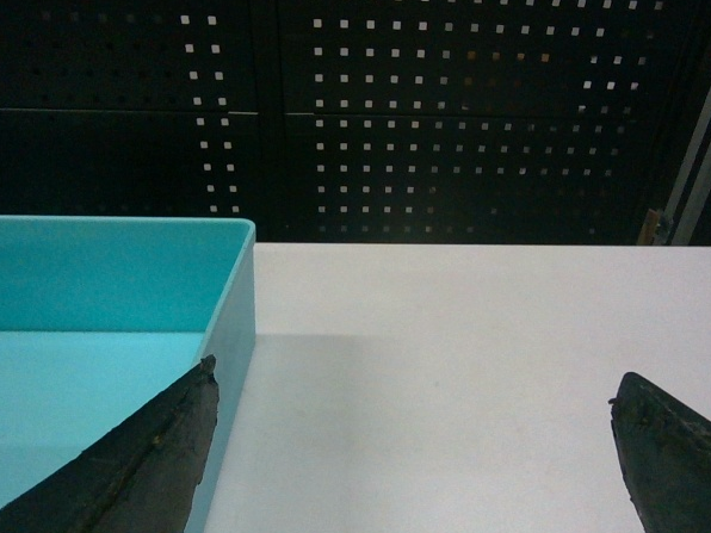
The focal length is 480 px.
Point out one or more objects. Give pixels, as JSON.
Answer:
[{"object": "metal frame post", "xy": [698, 134]}]

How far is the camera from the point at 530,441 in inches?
12.63

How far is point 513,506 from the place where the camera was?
0.934ft

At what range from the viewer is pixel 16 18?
669 mm

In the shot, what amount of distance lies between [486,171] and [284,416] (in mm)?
591

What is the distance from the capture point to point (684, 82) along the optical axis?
74.1 centimetres

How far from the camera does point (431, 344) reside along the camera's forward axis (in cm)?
39.7

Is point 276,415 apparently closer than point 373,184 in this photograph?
Yes

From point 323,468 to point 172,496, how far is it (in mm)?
240

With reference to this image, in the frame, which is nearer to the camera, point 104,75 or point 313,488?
point 313,488

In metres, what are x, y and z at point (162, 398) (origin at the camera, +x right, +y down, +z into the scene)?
(-0.034, 0.024, 0.086)

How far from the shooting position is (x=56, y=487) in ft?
0.22

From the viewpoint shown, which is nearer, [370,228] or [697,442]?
[697,442]

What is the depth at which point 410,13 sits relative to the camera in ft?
2.21

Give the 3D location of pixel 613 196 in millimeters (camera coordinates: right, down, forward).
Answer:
(455, -124, 826)

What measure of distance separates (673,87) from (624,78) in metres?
0.09

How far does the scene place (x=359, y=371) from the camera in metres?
0.37

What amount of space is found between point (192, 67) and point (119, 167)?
0.20 meters
